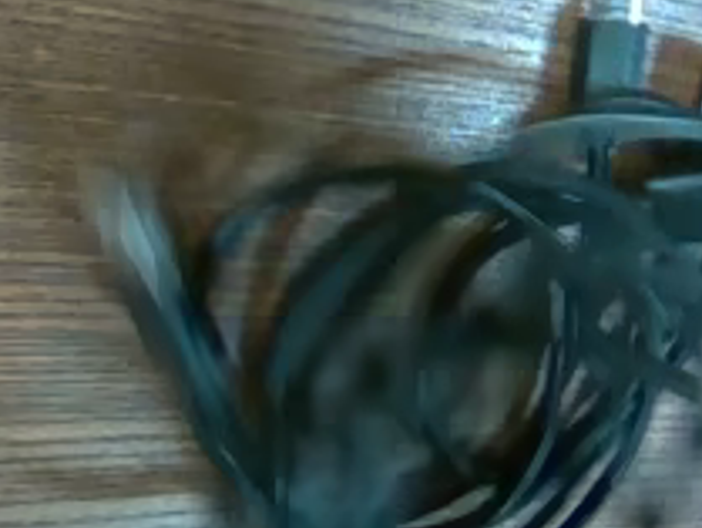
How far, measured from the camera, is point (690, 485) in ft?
0.79

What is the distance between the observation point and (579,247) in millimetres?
202

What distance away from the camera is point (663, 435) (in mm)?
231

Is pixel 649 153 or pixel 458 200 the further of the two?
pixel 649 153

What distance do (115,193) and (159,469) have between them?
0.148 feet

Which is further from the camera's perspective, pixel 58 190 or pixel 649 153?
pixel 649 153

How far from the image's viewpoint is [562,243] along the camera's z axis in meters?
0.20

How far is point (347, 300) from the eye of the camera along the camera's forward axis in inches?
7.01

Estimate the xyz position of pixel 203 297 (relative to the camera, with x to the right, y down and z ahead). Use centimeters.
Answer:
(-2.2, 0.5, 16.3)

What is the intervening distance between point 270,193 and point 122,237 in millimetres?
24

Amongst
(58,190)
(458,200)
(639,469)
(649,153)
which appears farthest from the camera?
(639,469)

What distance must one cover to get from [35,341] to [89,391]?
1.2cm

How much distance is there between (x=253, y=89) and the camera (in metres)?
0.16

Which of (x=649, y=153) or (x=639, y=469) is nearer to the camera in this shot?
(x=649, y=153)

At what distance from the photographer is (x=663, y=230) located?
21.2 centimetres

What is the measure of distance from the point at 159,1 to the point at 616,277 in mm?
105

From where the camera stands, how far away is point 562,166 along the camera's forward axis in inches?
7.65

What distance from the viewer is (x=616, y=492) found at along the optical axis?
0.23 m

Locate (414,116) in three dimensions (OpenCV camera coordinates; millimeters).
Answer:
(10, -24, 175)

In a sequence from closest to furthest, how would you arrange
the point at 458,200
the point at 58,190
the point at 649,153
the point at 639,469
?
the point at 58,190 → the point at 458,200 → the point at 649,153 → the point at 639,469

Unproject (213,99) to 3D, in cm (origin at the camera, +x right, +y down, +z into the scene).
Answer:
(-2.0, -2.4, 15.4)

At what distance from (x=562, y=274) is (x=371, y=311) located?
4.0 cm

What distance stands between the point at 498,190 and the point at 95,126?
0.240 feet
